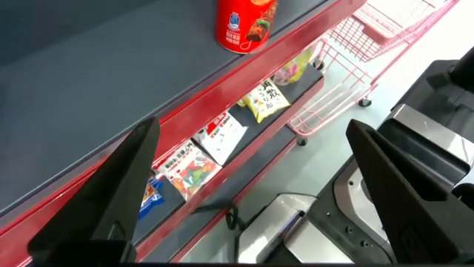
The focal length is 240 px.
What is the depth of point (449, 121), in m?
0.430
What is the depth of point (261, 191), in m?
1.129
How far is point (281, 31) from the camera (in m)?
0.307
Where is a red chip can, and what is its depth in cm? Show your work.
Location: (246, 15)
Opposite edges: (216, 26), (270, 26)
Apparent size = 270 - 216 = 54 px
True size ≈ 5.9 cm
Depth = focal length · true size / apparent size = 240 · 5.9 / 54 = 26.2 cm
